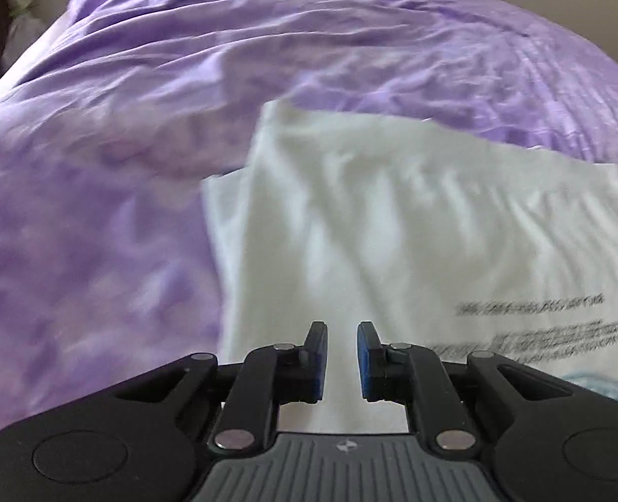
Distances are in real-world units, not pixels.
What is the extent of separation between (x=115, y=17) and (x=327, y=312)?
49.1 cm

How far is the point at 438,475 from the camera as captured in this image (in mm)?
50

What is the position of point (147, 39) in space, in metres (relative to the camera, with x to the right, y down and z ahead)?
(-0.205, -0.256, 0.378)

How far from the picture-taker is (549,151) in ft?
1.246

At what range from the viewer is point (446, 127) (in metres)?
0.387

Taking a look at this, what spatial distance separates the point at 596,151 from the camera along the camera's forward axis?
1.395ft

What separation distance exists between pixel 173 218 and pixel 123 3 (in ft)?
1.446

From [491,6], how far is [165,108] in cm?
91.9

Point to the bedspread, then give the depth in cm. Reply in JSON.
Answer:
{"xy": [92, 206], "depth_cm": 24.5}

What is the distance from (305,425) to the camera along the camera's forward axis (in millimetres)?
193

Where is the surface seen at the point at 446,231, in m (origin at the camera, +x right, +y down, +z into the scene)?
(0.112, -0.016, 0.293)

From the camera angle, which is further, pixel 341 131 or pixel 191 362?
pixel 341 131

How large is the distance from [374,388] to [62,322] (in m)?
0.208

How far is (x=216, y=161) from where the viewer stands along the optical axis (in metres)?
0.298

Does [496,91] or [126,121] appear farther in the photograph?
[496,91]

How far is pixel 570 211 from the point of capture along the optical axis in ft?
1.105

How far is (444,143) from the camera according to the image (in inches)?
13.78

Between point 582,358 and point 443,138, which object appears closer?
point 582,358
